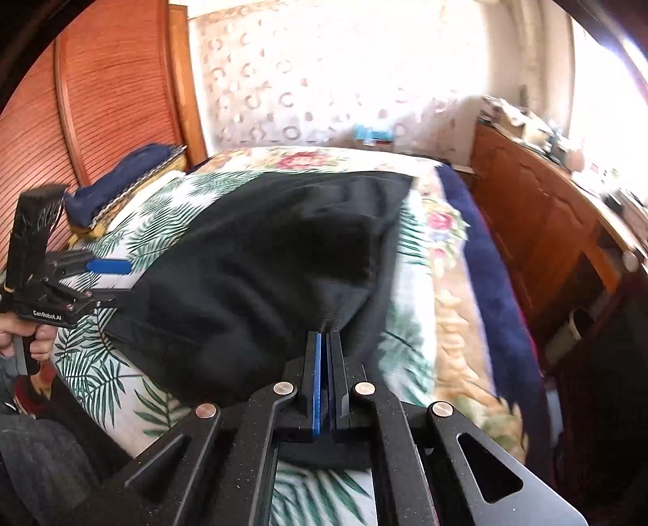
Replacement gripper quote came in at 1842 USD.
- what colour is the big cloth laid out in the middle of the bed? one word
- Black
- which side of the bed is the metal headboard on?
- The headboard is on the left, but it looks like wood, not metal.
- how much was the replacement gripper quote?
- 1842 USD
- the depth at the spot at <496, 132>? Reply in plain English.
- The spot at <496, 132> sits 1.099 m from the camera.
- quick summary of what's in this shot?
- A fisheye view of a bedroom where a dark cloth lies on a leaf-print sheet on a bed, with a gripper in the foreground and a hand holding another device at left.
